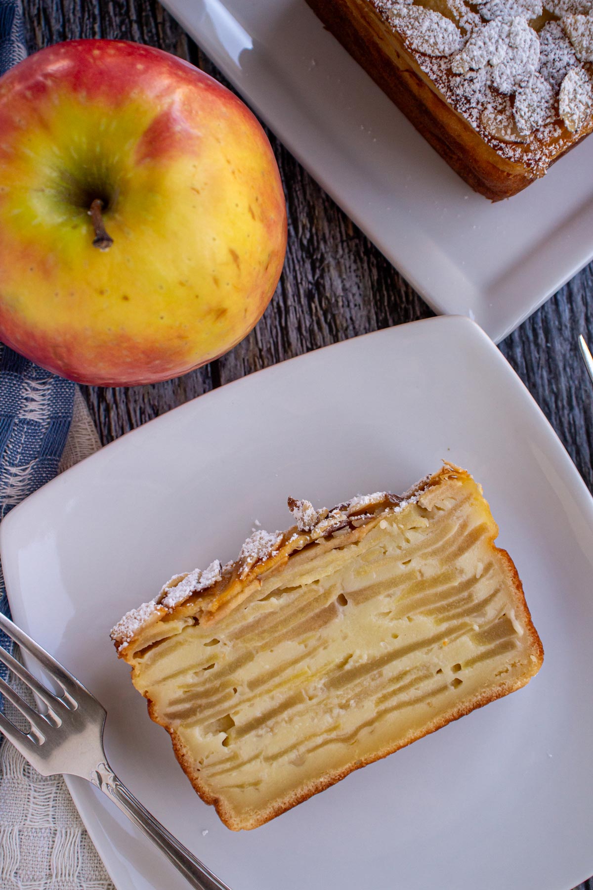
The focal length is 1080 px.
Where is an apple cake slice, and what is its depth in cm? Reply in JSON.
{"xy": [331, 643], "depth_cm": 27.3}
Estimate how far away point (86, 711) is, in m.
0.28
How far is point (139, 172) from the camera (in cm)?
23.7
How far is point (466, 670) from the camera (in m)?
0.28
